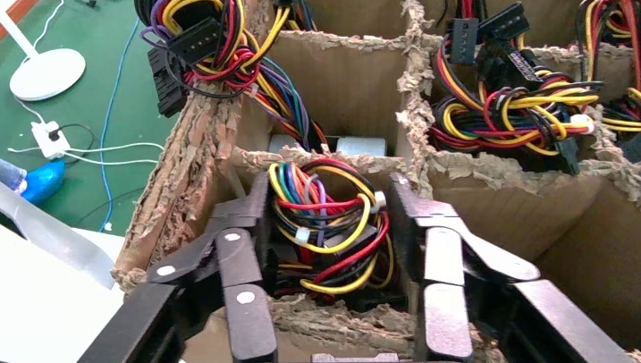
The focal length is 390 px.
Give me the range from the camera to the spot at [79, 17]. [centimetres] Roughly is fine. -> Maybe 229 cm.
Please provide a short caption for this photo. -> Gripper over bundled cables
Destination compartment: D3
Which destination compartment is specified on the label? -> The specified destination compartment is D3.
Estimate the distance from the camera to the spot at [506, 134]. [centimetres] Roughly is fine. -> 18 cm, roughly.
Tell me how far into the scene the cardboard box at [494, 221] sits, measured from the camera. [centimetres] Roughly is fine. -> I'd estimate 20 cm.
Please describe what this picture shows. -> A dark gripper reaches into a worn, divided cardboard box that holds bundles of multicoloured cables, with a green surface visible beyond it.
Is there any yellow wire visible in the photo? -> Yes, yellow wire is visible in the photo.
